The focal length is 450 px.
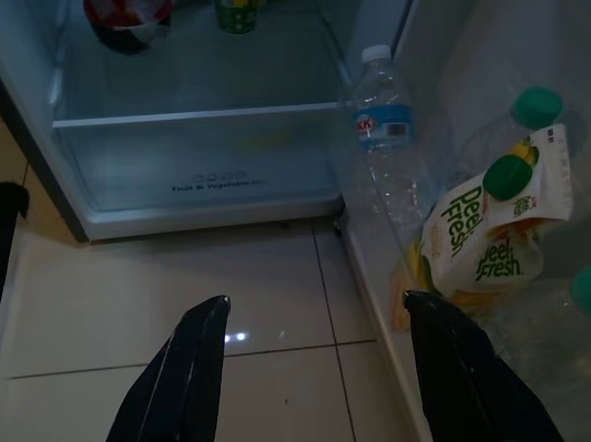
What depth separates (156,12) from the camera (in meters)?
0.616

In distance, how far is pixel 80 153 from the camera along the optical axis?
58.4 centimetres

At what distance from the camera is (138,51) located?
0.585m

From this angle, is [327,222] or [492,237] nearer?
[492,237]

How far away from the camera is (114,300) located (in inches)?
27.57

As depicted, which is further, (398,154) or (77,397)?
(77,397)

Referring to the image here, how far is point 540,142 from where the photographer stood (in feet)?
0.893

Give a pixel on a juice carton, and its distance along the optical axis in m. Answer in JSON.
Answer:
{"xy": [477, 246], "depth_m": 0.290}

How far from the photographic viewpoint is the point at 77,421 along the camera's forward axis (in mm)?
598

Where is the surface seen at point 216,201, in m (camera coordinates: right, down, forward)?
(-0.129, -0.034, 0.727)

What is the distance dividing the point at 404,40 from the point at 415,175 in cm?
13.1

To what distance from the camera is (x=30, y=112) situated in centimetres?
49.8

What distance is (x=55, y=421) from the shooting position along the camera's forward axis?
59.6 centimetres

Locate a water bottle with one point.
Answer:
(387, 123)

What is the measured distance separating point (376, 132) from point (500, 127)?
0.383ft

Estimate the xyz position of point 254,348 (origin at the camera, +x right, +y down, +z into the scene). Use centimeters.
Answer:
(-6.4, 19.7, 68.4)

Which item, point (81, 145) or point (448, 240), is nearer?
point (448, 240)

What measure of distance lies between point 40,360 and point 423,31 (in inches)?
26.15

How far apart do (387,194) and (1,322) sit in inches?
24.16
